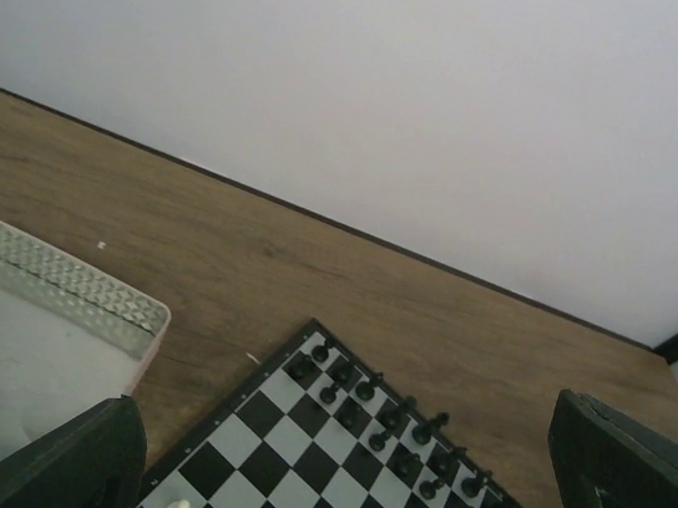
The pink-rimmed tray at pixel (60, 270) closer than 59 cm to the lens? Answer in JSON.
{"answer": true}
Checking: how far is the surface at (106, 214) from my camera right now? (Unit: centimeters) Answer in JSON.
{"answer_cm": 49.7}
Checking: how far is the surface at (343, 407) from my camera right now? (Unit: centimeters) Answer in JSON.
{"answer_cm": 45.3}
